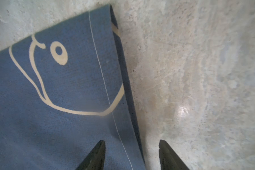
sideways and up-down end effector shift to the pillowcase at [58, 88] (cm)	left 8.4, up 4.0
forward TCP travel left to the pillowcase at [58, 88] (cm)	3.2
